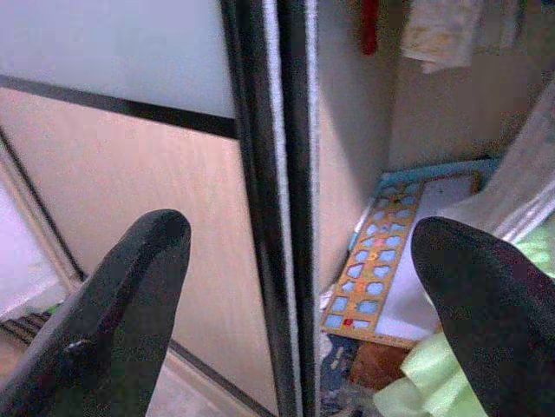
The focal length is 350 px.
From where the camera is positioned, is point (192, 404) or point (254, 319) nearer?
point (254, 319)

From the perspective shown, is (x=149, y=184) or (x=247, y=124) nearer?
(x=247, y=124)

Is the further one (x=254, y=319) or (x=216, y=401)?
(x=216, y=401)

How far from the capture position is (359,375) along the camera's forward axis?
59.9 cm

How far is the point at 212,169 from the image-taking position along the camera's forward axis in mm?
390

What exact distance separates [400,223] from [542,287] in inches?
26.12

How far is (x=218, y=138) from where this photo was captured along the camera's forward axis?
0.36m

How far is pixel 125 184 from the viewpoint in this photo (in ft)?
1.75

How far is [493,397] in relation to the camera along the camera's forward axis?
69 mm

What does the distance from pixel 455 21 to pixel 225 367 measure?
709 millimetres

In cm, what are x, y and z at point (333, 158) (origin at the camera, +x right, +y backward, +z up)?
(8.8, -58.6, 8.1)

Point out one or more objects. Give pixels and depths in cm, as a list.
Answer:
- coloured puzzle board [378,269]: 64.1 cm

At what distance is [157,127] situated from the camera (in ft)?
1.34

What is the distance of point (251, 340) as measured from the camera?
573 mm

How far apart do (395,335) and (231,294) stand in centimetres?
25.2

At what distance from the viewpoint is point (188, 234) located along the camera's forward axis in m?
0.10

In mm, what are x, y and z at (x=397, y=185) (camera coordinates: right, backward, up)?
(262, -790, 50)

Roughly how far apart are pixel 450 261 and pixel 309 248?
0.32 meters
